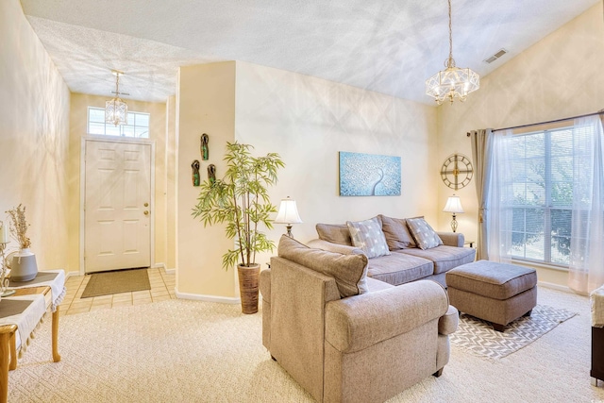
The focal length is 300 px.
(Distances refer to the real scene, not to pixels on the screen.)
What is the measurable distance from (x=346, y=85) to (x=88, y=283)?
4555 millimetres

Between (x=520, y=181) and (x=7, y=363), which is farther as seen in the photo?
(x=520, y=181)

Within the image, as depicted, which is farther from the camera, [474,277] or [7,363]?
[474,277]

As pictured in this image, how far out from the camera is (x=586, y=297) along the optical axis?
11.7 ft

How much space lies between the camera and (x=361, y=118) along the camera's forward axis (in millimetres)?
4422

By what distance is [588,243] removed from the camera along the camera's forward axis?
11.6ft

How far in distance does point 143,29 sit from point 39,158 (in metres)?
1.72

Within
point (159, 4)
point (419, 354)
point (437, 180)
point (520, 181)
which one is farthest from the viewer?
point (437, 180)

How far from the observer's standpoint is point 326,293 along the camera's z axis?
1.63 m

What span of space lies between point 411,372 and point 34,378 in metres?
2.48

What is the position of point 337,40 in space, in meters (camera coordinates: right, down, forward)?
(0.40, -1.82, 3.33)

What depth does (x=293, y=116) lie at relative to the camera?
12.4ft

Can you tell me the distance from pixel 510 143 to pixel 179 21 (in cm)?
454

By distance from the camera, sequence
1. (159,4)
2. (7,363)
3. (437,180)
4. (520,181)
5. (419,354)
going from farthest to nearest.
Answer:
1. (437,180)
2. (520,181)
3. (159,4)
4. (419,354)
5. (7,363)

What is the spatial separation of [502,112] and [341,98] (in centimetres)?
242

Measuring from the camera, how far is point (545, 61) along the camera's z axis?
3.93m

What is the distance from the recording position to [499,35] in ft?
12.4

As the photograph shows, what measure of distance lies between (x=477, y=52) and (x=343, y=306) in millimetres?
4172

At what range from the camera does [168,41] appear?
2.97m

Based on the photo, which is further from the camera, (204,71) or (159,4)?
(204,71)

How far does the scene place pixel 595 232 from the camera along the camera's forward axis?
11.4 ft

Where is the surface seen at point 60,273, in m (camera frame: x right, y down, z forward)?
(-1.75, 0.52, 2.15)

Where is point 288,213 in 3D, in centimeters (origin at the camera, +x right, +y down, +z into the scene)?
(-15, 13, 321)
